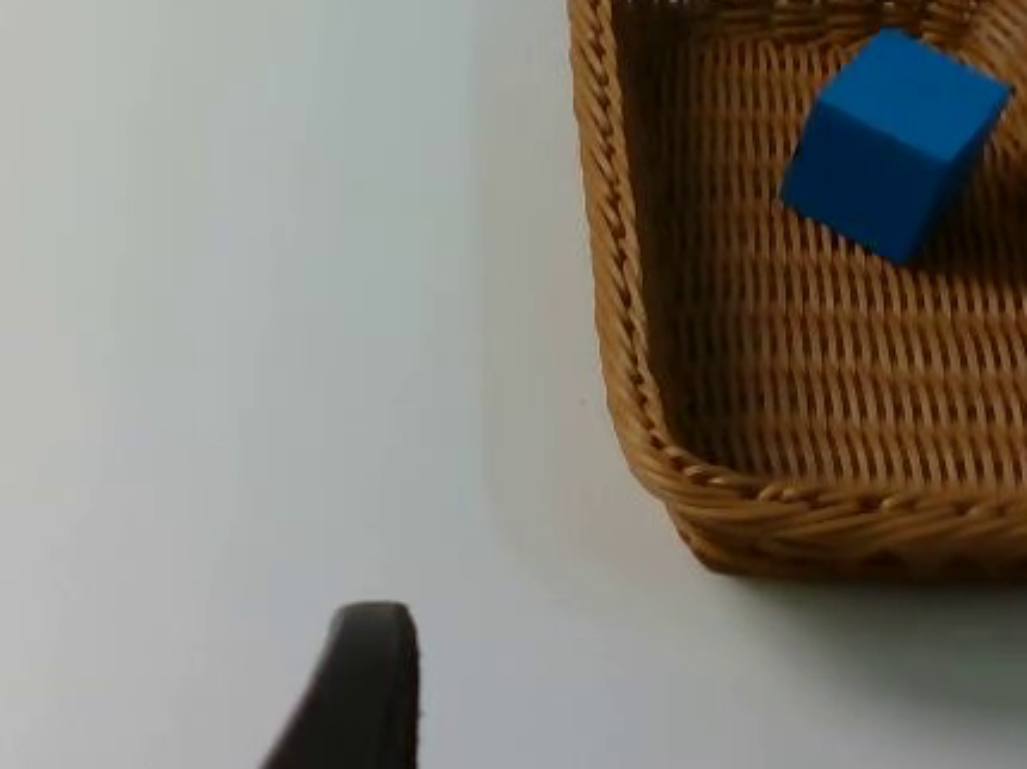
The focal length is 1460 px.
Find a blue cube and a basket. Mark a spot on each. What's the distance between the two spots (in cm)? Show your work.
Blue cube: at (899, 125), depth: about 49.1 cm
Basket: at (837, 411), depth: about 47.7 cm
Gap across the image: about 9.8 cm
Depth gap = 49.1 - 47.7 = 1.4 cm
Straight-line distance = sqrt(gap across the image^2 + depth gap^2) = sqrt(9.8^2 + 1.4^2) = 9.9 cm
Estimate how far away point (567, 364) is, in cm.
49.9
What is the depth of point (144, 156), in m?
0.558
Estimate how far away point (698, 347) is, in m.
0.492
